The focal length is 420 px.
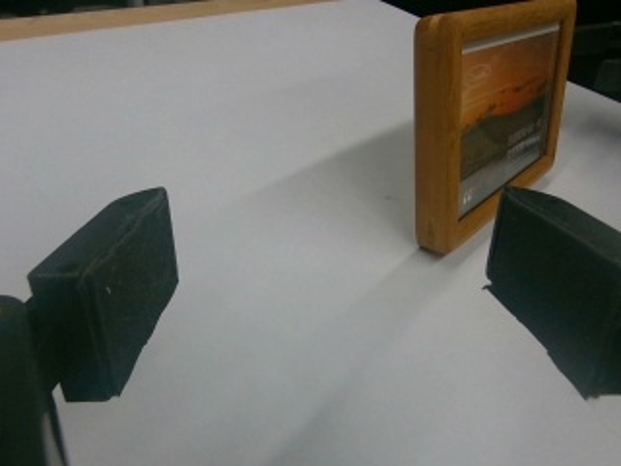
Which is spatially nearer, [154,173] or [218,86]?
[154,173]

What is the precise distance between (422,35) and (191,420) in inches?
7.73

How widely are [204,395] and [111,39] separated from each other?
34.5 cm

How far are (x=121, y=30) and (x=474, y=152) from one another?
0.345m

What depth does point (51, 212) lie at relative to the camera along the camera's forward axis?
21.0cm

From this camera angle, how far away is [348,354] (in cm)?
18.6

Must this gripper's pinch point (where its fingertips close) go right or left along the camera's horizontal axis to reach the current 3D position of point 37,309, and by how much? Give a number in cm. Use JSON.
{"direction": "left", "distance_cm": 4.9}

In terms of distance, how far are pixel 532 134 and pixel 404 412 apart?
219 millimetres

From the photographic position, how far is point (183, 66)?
14.23 inches

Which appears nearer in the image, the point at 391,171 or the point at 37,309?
the point at 37,309

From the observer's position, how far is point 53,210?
21.1 centimetres

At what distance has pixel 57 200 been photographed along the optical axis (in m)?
0.217

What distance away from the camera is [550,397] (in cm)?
19.1

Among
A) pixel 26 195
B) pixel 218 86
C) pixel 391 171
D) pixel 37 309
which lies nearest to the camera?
pixel 37 309

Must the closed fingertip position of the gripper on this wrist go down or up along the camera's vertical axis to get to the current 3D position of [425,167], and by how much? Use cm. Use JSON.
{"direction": "up", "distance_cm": 3.0}

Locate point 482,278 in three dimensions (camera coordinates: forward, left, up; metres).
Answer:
(0.241, -0.098, -0.026)

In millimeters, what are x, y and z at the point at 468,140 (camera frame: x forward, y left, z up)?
(232, -87, 51)

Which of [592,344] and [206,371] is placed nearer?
[592,344]

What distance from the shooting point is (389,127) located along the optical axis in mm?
356

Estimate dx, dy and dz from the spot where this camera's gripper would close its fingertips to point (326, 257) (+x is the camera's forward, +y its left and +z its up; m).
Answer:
(0.120, -0.005, -0.018)

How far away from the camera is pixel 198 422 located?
15.2 cm

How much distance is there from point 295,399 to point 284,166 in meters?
0.161

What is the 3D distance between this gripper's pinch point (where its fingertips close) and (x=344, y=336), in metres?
0.100

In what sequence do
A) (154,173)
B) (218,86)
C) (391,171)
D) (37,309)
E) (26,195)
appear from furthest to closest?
1. (218,86)
2. (391,171)
3. (154,173)
4. (26,195)
5. (37,309)

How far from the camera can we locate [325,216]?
0.831 ft

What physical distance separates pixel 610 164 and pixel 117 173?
42.2 cm

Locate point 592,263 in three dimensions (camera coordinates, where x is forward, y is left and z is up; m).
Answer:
(0.075, -0.050, -0.005)
